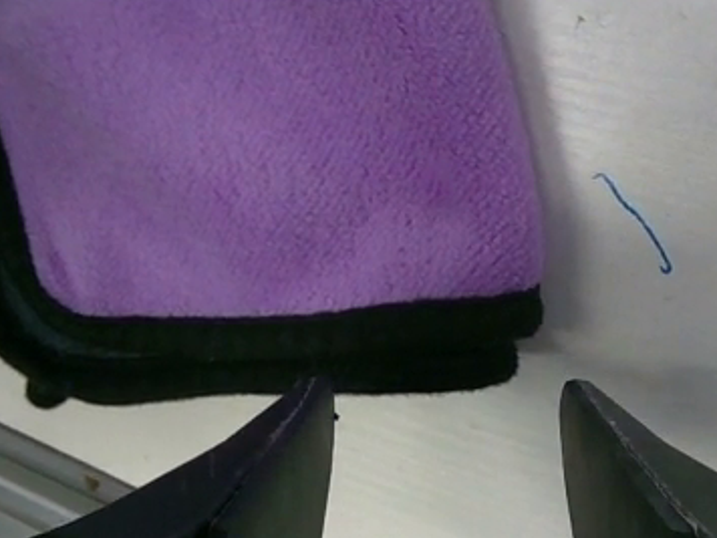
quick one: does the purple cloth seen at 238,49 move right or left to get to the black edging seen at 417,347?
right
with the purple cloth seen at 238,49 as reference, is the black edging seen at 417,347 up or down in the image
down
